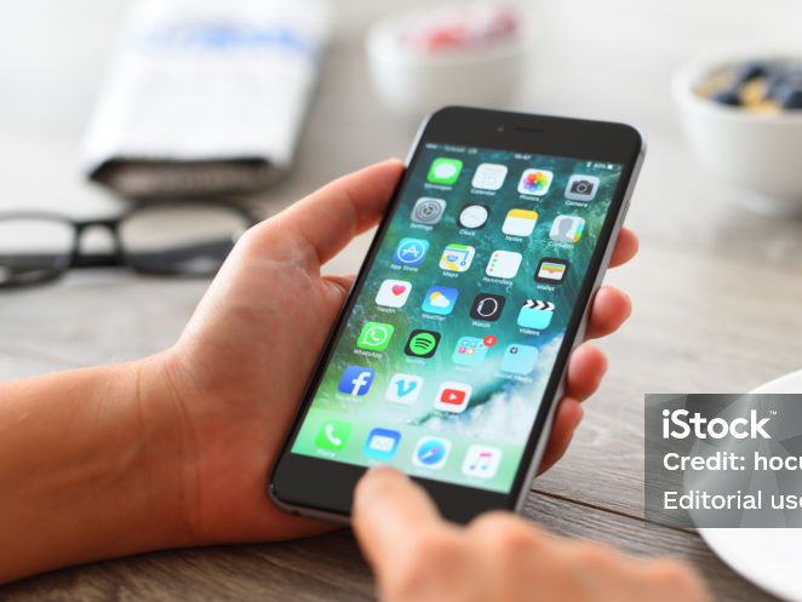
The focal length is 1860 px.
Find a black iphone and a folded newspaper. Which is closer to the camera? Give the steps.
Black iphone: pixel (463, 313), depth ≈ 61.5 cm
Folded newspaper: pixel (207, 86), depth ≈ 93.2 cm
Comparison: 61.5 < 93.2
Closer: black iphone
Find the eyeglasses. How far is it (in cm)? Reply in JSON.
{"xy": [64, 250], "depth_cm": 83.9}
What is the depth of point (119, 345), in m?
0.740
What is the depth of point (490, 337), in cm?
60.6
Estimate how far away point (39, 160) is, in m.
0.935
